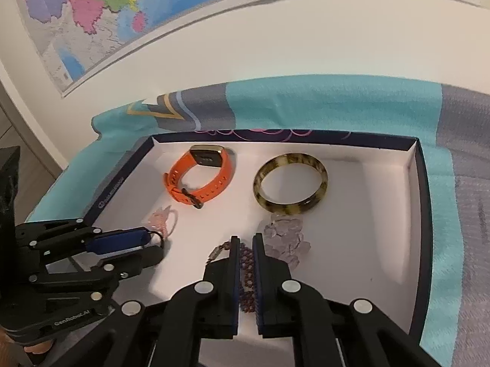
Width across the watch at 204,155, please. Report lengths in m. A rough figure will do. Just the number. 0.07
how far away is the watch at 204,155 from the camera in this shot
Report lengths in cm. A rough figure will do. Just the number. 23
